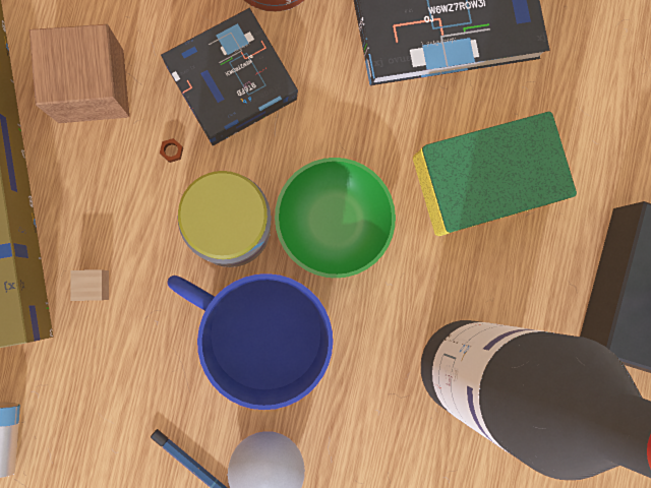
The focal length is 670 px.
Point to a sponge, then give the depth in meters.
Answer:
[493, 173], 0.510 meters

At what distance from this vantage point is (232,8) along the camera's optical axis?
1.781ft

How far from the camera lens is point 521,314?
54.6 centimetres

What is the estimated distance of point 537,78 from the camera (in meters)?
0.56

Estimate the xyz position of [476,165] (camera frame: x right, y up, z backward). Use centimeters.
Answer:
(11.5, 6.0, -50.9)

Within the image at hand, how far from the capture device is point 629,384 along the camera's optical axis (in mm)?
316

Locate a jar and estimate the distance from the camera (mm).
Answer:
(225,219), 434 mm

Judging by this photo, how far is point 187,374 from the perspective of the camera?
520 millimetres

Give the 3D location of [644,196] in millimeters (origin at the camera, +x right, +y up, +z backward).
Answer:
(269, 40, -562)

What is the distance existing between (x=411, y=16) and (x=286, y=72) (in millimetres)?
113

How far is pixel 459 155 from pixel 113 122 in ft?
0.89

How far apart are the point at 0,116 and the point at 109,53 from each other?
91 millimetres

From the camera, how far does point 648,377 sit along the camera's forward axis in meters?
0.55

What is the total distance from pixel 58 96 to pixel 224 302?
19.3 centimetres

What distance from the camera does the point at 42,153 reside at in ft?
1.71

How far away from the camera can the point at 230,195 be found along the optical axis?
0.43 m

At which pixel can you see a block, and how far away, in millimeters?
(78, 73), 474 millimeters
